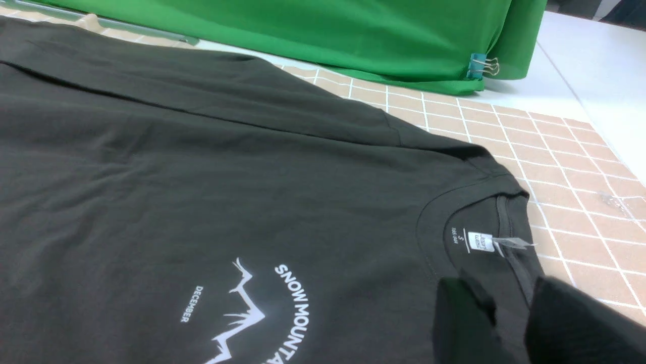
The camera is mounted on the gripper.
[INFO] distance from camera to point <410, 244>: 14.2 in
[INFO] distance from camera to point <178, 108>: 18.4 in
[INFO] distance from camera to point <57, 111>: 16.0 in
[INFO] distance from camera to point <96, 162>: 15.0 in
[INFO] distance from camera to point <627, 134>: 24.1 in
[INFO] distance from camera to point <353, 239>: 13.9 in
